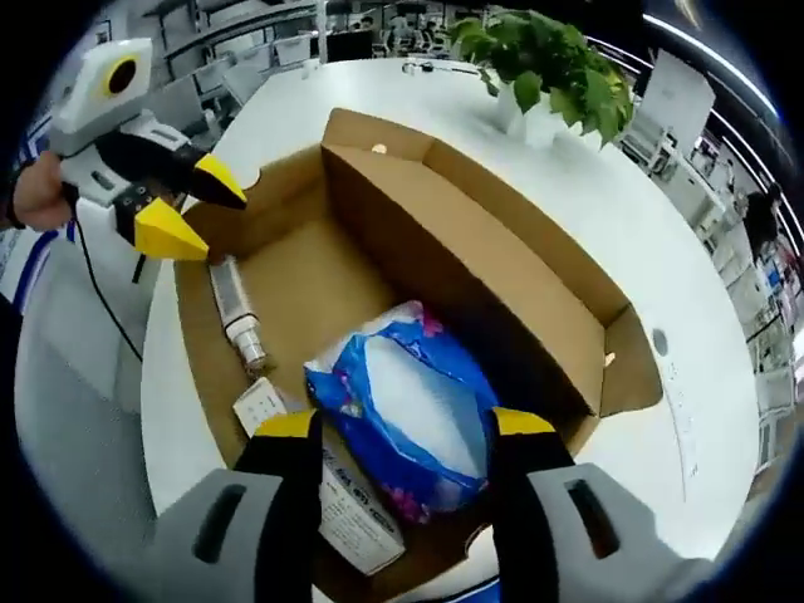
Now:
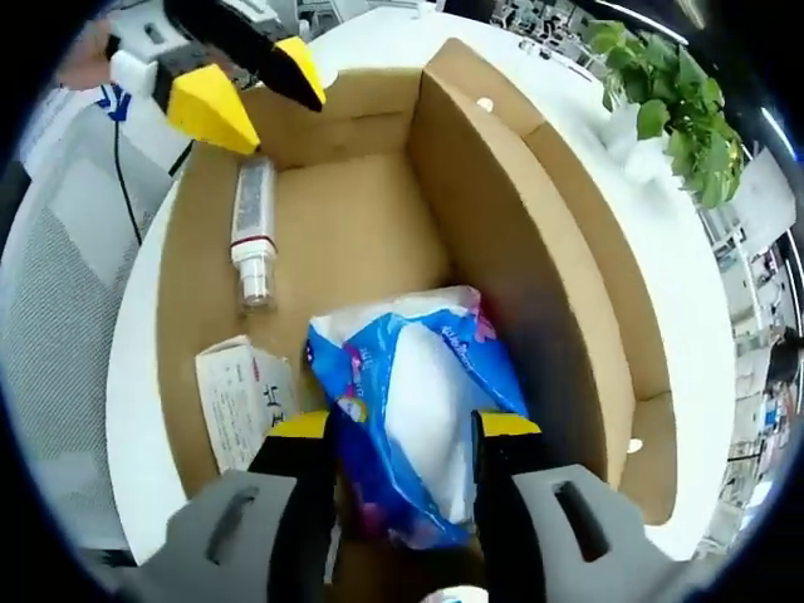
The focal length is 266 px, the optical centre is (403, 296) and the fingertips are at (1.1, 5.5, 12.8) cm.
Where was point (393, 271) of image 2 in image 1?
[351, 306]
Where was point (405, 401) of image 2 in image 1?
[388, 393]
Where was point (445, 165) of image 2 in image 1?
[362, 214]
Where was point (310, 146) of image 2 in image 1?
[258, 232]
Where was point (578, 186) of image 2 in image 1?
[481, 181]
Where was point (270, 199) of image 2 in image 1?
[242, 284]
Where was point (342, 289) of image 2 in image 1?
[318, 333]
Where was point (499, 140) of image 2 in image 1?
[396, 178]
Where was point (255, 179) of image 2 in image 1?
[225, 272]
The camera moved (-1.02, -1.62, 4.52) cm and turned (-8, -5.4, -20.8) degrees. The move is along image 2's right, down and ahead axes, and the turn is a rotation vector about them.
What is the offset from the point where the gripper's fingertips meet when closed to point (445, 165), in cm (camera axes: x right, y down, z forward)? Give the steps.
In image 1: (362, 214)
Lens distortion: too large to triangulate
Estimated depth ~ 15.6 cm
Right of the camera ~ 2.7 cm
Down from the camera ~ -8.6 cm
From the fingertips = (right, down, depth) - fingertips = (2.7, -8.6, 15.6) - (1.1, 5.5, 12.8) = (1.6, -14.1, 2.8) cm
Would the fingertips close on that exact spot? no
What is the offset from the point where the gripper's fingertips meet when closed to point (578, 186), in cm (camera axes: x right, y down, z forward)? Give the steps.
In image 1: (481, 181)
Lens distortion: too large to triangulate
Estimated depth ~ 19.3 cm
Right of the camera ~ 16.4 cm
Down from the camera ~ -10.3 cm
From the fingertips = (right, down, depth) - fingertips = (16.4, -10.3, 19.3) - (1.1, 5.5, 12.8) = (15.3, -15.8, 6.5) cm
Would the fingertips close on that exact spot? no
